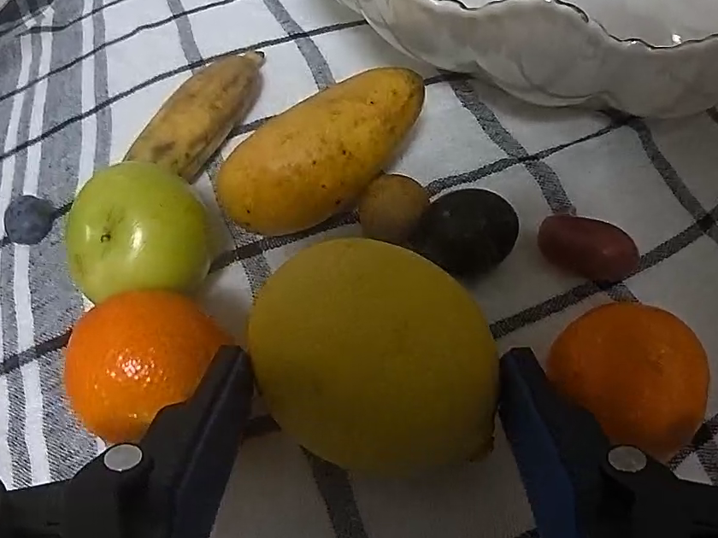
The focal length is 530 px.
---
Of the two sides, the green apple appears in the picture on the left.
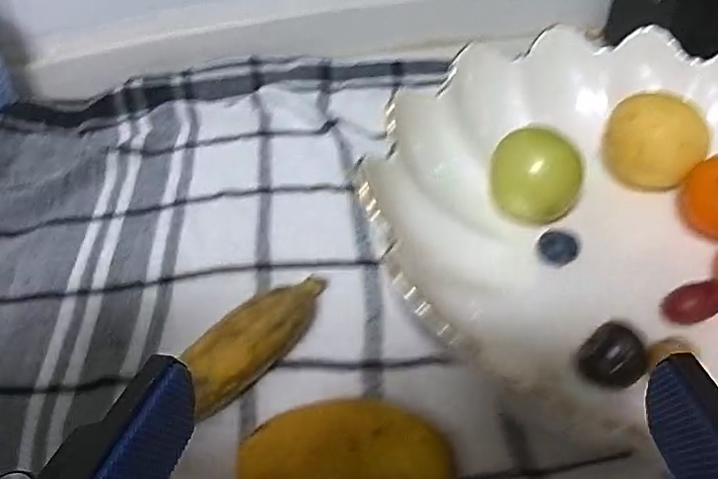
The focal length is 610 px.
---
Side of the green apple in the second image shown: right.
